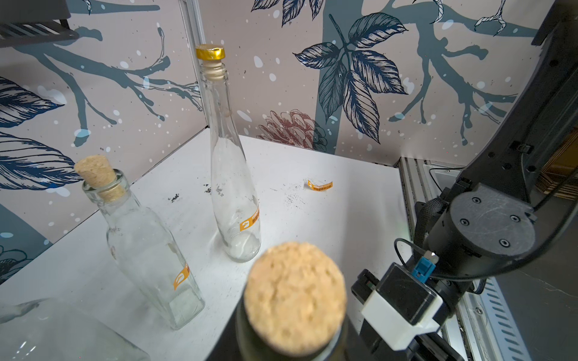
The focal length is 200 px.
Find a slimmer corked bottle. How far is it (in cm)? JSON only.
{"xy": [233, 194], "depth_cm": 30.1}
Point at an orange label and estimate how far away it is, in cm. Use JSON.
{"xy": [247, 222], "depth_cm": 33.2}
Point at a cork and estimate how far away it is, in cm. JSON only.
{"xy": [95, 169], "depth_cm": 16.3}
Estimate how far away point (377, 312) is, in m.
0.149
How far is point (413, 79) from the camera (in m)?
0.541
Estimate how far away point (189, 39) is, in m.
0.665
